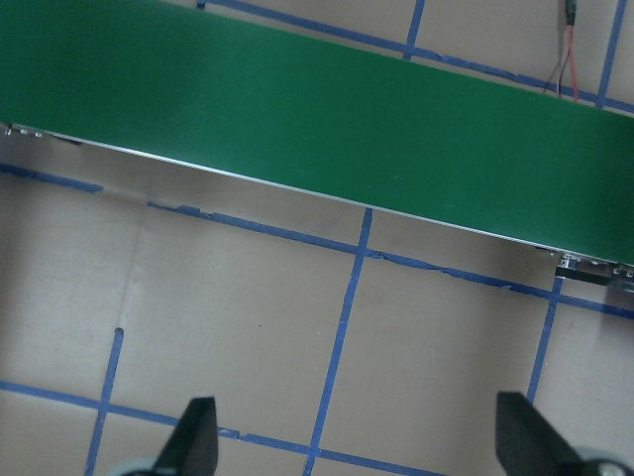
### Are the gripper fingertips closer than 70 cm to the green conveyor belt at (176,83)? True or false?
true

